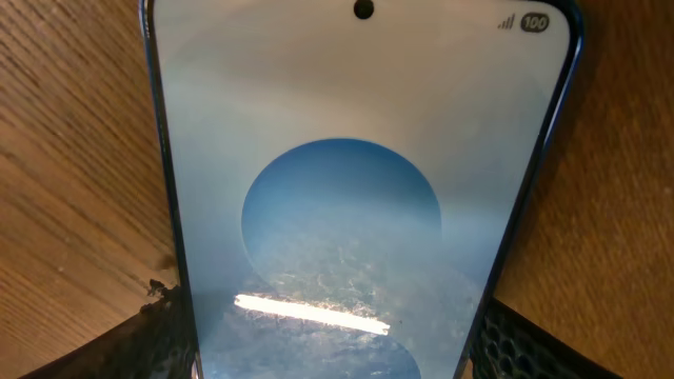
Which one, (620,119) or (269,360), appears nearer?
(620,119)

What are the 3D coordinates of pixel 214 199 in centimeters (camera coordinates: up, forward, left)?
(-0.2, 7.4, 2.7)

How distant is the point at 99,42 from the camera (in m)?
0.07

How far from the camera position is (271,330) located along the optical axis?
8.9 centimetres

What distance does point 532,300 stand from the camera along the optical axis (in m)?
0.10

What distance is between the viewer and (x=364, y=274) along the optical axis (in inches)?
3.17

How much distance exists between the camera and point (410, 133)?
0.07 metres

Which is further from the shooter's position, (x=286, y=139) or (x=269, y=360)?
(x=269, y=360)

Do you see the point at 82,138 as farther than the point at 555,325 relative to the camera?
No

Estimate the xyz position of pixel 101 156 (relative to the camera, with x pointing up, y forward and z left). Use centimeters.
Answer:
(0.8, 7.8, 5.4)

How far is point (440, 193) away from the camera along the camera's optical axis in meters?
0.07

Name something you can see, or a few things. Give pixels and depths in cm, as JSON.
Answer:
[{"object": "phone", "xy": [337, 353], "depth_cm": 9.3}]

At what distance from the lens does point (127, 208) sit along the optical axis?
0.275 feet

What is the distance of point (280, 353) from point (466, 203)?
0.06m

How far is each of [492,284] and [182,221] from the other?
7.4cm

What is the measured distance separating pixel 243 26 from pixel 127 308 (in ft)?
0.28

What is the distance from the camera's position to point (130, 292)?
95 mm

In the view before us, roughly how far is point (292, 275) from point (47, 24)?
71 millimetres
